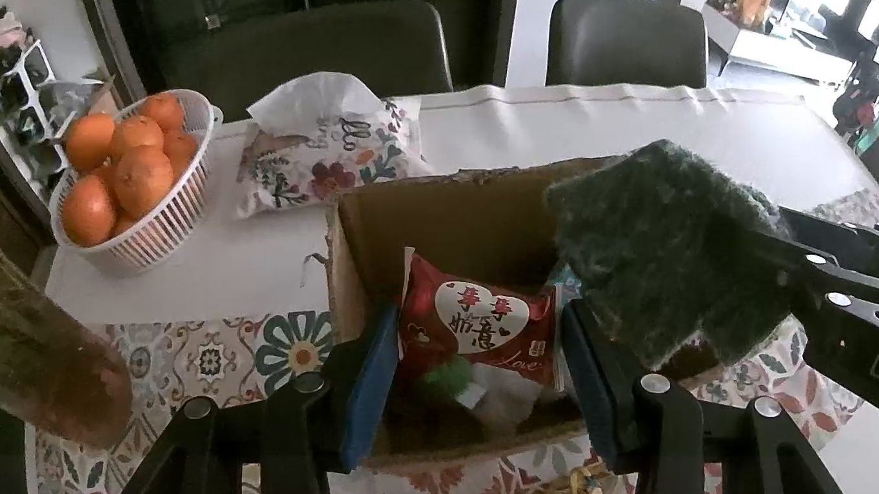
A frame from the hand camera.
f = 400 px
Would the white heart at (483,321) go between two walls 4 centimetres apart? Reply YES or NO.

YES

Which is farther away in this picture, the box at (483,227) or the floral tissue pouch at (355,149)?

The floral tissue pouch

